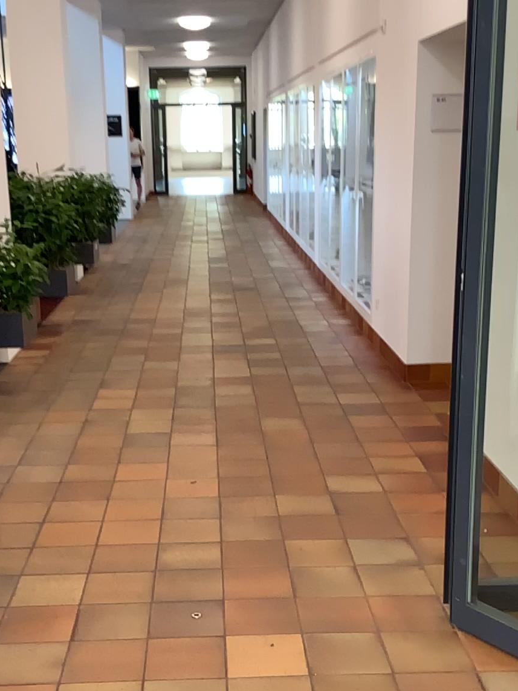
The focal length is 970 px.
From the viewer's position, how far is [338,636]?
10.2ft

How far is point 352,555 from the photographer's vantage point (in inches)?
145

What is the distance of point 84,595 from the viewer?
3.36 meters

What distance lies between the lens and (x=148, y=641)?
3.07m

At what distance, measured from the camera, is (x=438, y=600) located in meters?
3.30

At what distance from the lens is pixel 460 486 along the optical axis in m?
3.17

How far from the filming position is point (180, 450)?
4.82 meters

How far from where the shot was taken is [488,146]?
3117mm
